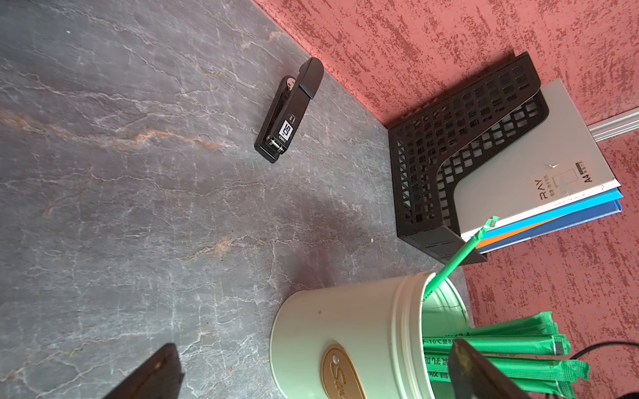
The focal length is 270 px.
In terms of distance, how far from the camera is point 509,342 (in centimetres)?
21.8

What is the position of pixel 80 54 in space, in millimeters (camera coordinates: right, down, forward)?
(-193, -110, 215)

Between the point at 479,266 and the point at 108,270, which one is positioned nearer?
the point at 108,270

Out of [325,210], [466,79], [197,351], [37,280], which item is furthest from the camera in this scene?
[466,79]

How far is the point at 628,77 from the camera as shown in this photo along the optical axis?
56.7 cm

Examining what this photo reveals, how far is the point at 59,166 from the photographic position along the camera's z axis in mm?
185

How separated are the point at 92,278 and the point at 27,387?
6.0cm

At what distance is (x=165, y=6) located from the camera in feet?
0.95

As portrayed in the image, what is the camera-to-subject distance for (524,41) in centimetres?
48.9

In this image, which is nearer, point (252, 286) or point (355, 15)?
point (252, 286)

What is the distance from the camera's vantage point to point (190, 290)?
0.23m

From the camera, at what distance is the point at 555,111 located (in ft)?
1.59

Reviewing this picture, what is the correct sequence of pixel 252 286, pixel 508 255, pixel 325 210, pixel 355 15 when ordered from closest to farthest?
1. pixel 252 286
2. pixel 325 210
3. pixel 355 15
4. pixel 508 255

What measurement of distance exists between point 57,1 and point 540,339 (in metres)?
0.46

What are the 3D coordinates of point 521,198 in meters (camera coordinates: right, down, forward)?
(0.344, -0.002, 0.467)

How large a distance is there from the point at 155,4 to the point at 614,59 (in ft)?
2.54

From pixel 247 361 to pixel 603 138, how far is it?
939mm

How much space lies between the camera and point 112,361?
177 mm

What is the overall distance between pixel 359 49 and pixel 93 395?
551mm

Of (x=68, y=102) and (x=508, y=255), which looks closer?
(x=68, y=102)

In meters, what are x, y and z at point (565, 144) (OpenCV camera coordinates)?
(0.399, -0.084, 0.447)

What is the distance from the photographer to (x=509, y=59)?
1.707 feet

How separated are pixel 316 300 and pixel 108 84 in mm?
254
